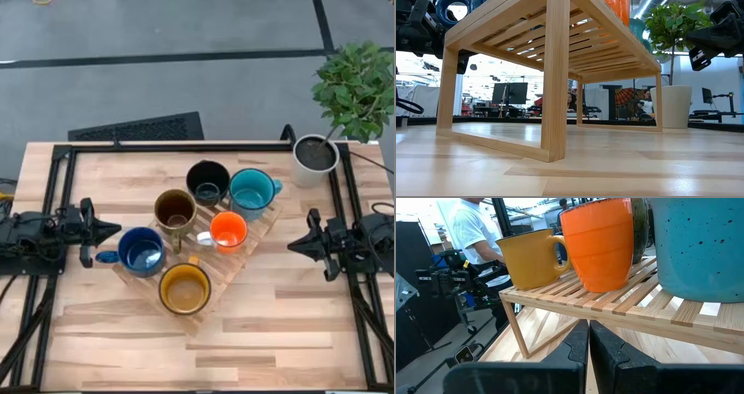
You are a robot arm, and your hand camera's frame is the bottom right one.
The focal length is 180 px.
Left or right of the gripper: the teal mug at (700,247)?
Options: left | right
right
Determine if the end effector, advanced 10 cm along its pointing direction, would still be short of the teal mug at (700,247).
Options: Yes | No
No
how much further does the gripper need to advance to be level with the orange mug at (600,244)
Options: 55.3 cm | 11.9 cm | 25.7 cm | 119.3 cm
11.9 cm
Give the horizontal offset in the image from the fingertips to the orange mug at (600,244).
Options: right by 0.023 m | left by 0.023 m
right by 0.023 m
